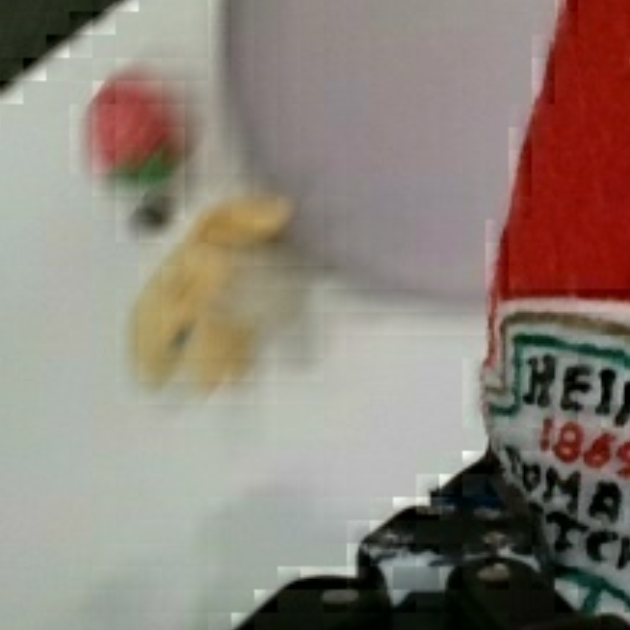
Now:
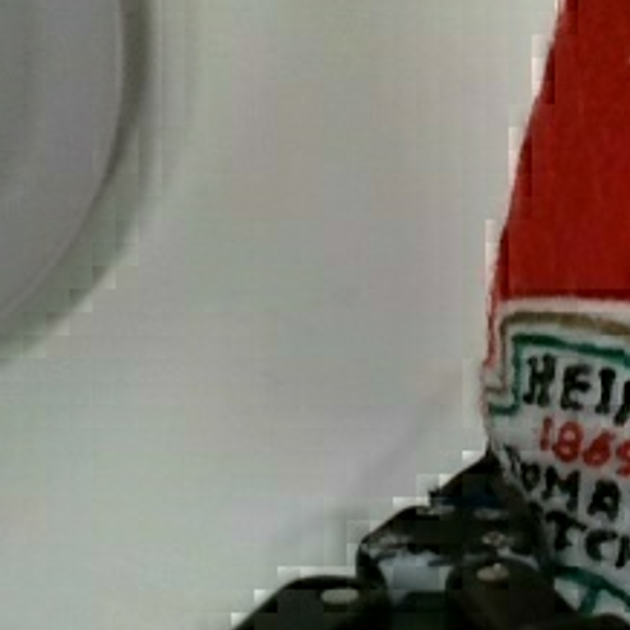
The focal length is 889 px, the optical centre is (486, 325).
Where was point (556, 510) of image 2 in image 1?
moved
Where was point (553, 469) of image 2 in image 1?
moved
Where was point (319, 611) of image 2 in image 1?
on the gripper
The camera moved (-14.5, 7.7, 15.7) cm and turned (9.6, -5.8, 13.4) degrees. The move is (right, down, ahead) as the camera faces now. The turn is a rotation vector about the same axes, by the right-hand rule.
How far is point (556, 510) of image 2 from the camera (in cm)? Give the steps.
In image 1: it moved, so can't triangulate
Depth by eye ≈ 13.9 cm
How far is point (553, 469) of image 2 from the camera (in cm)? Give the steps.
In image 1: it moved, so can't triangulate
Depth by eye ≈ 13.9 cm
